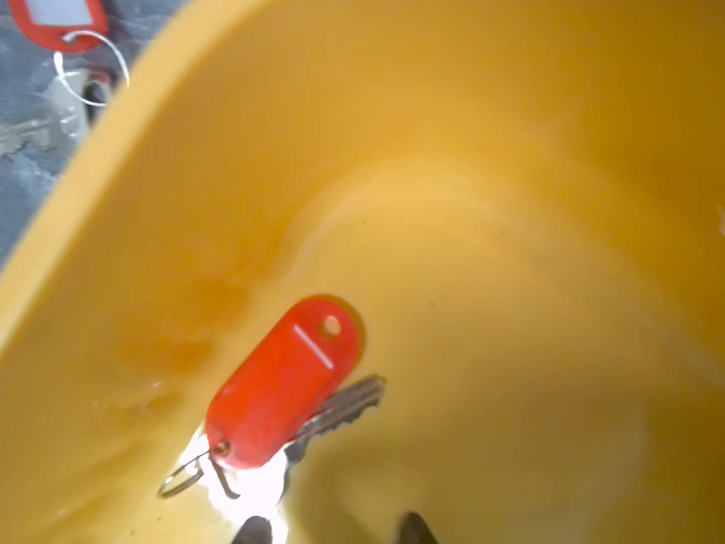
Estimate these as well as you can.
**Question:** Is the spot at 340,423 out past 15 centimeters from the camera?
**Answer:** no

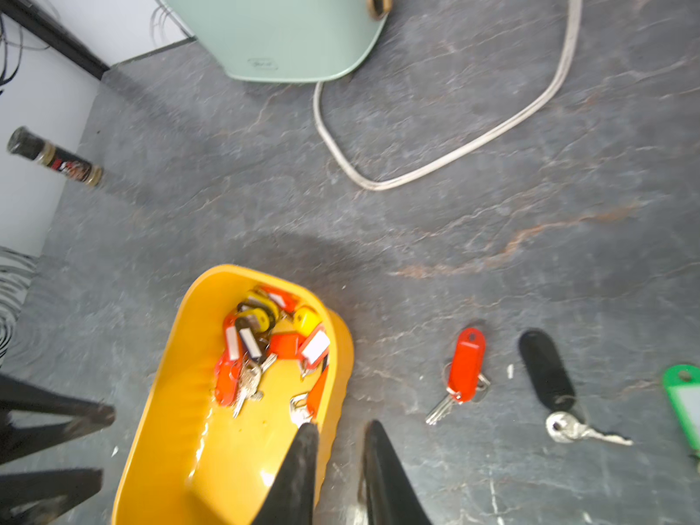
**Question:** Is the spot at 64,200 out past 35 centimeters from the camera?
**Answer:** yes

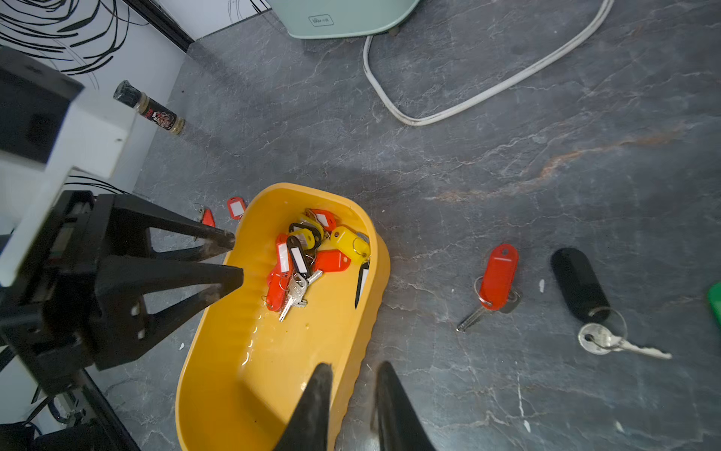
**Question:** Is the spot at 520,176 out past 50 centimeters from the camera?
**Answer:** no

